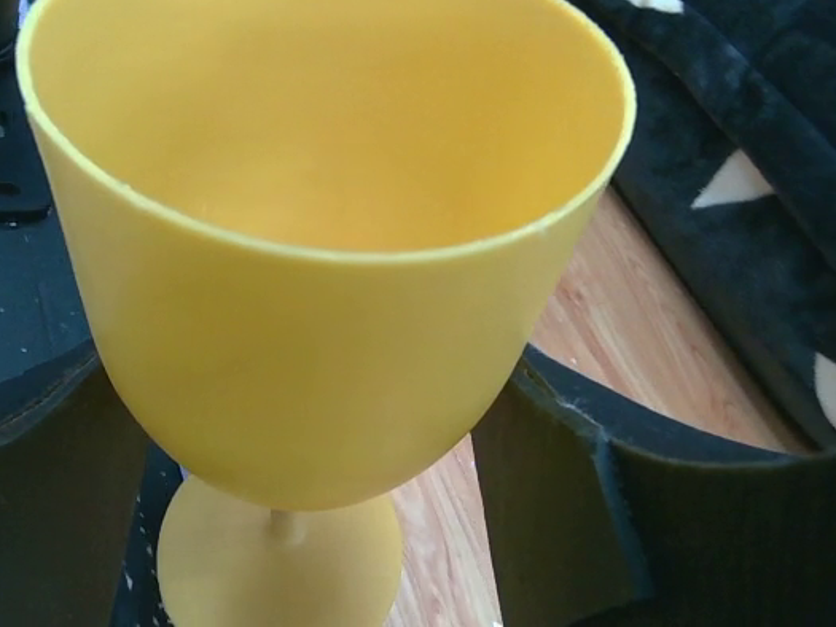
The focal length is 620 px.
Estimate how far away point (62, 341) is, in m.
0.22
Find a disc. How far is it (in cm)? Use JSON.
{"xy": [236, 567], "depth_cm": 17.8}
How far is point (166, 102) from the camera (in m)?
0.12
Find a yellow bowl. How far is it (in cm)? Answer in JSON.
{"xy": [332, 150], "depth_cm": 13.7}
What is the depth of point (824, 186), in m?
0.38
